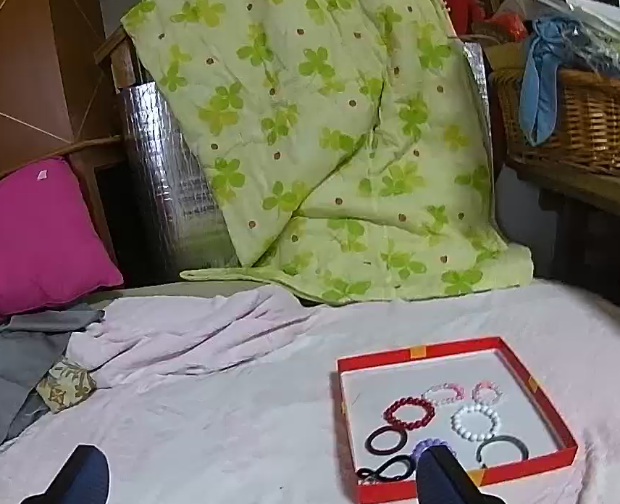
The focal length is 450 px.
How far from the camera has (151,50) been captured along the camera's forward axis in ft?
3.495

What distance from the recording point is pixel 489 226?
3.719 ft

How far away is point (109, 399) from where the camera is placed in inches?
26.74

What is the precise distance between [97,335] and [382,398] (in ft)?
1.842

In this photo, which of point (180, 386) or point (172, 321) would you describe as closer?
point (180, 386)

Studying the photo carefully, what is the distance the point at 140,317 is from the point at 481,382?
2.084 feet

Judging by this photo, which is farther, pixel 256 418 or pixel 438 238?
pixel 438 238

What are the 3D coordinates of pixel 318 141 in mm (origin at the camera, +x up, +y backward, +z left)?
(276, -1082, -24)

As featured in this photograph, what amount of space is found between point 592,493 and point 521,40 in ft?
2.853

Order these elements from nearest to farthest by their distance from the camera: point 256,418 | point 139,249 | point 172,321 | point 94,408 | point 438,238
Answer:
point 256,418 → point 94,408 → point 172,321 → point 438,238 → point 139,249

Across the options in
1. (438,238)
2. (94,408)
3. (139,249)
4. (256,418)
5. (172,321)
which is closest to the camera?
(256,418)

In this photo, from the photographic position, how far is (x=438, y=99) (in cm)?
110.7

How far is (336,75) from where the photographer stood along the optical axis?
1073 mm

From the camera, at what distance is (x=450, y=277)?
3.075 feet

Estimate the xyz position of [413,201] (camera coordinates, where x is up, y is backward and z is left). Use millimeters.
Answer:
(129, -1086, -258)

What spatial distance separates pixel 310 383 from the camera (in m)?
0.651

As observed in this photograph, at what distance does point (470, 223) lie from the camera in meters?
1.108

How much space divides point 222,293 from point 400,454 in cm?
52.6

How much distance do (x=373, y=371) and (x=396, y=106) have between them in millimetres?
740

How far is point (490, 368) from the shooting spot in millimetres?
611

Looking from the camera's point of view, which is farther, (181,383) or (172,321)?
(172,321)

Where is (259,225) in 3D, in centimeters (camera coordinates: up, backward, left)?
(6.8, -111.7, 12.5)

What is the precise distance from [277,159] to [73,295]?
1.920 ft
